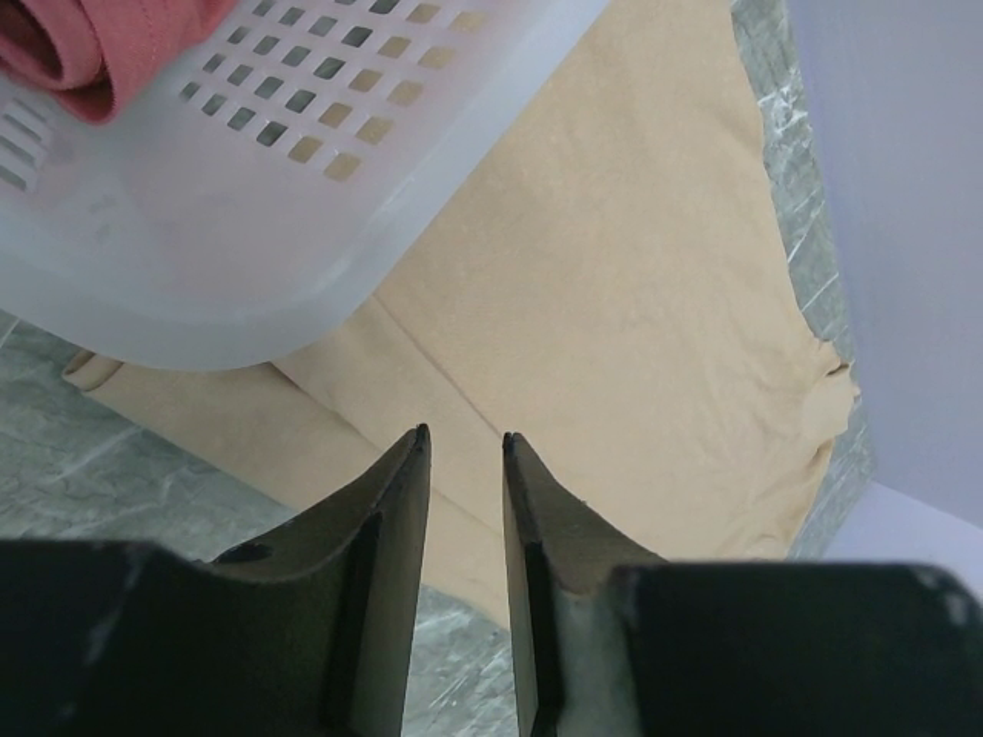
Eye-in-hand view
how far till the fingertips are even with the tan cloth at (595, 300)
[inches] about 6.2 in
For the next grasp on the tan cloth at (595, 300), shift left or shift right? right
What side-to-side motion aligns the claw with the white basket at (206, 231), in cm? left 5.1 cm
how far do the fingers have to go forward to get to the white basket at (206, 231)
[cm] about 1.6 cm
